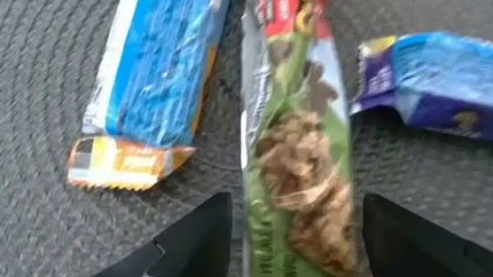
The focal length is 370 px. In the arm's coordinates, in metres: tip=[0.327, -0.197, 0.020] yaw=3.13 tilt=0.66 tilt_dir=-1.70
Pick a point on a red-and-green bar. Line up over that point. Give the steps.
Red-and-green bar: at (297, 119)
Where the gripper would land: (297, 208)
Offset right in the image ≈ -0.002 m
Offset up in the image ≈ 0.024 m
Image right, in the arm's axes = (cos(yaw), sin(yaw)) = (cos(3.13), sin(3.13)) = (-1.000, 0.012)
Image up, in the arm's axes = (-sin(yaw), cos(yaw)) = (-0.012, -1.000)
Move = offset right × image right + offset up × image up = -0.002 × (-1.000, 0.012) + 0.024 × (-0.012, -1.000) = (0.002, -0.024) m
New position = tip + move = (0.327, -0.197) + (0.002, -0.024) = (0.329, -0.221) m
Length of the move = √(0.002² + (-0.024)²) = 0.024 m
Lined up to begin with (within 0.02 m)? 0.024 ≥ 0.02, so no
